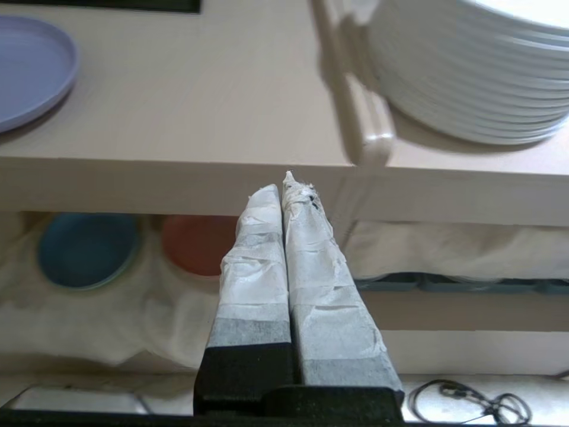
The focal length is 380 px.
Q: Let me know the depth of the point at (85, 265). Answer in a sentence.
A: The distance from the camera to the point at (85, 265) is 0.69 metres.
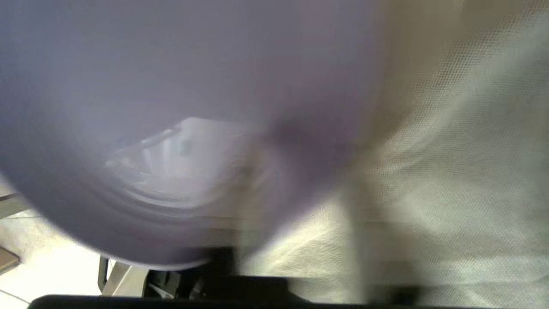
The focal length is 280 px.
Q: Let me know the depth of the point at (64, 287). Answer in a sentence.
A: The distance from the camera to the point at (64, 287) is 0.95 metres.
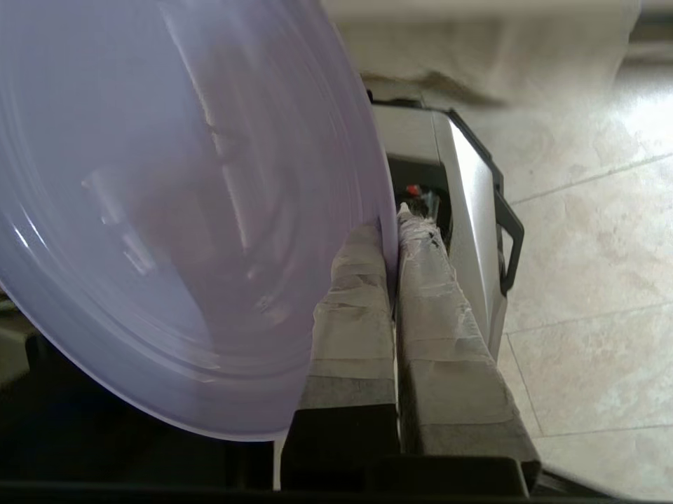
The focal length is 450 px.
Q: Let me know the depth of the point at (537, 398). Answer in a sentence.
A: The distance from the camera to the point at (537, 398) is 1.16 metres.
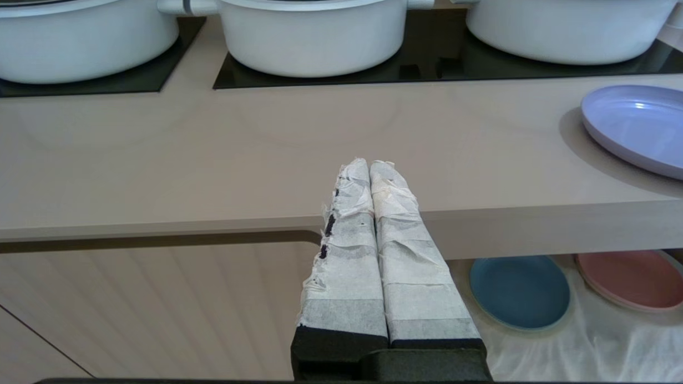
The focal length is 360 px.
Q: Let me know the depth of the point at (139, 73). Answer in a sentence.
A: The distance from the camera to the point at (139, 73) is 0.59 metres.
